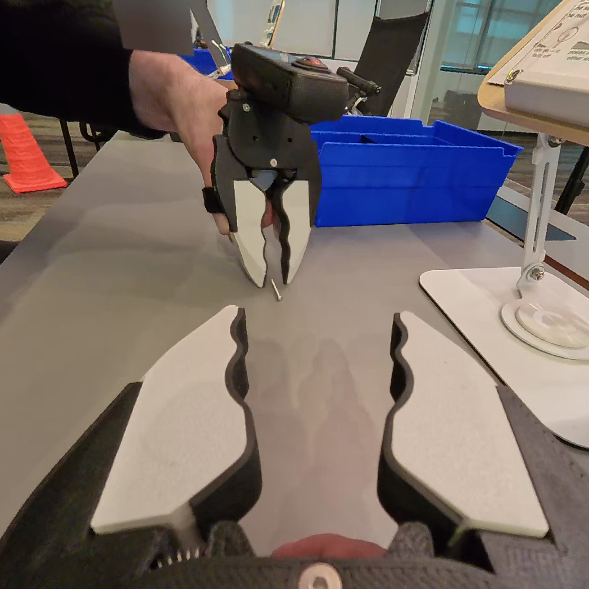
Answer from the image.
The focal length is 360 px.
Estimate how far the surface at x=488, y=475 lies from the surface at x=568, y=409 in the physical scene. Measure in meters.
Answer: roughly 0.226 meters
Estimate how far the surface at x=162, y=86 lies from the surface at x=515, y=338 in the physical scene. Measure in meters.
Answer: roughly 0.371 meters
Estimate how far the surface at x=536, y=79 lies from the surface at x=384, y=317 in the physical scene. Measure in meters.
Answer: roughly 0.200 meters
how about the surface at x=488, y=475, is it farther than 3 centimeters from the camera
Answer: yes
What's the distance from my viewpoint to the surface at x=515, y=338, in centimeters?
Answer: roughly 29.3 centimeters
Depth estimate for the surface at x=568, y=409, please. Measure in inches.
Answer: roughly 8.9 inches
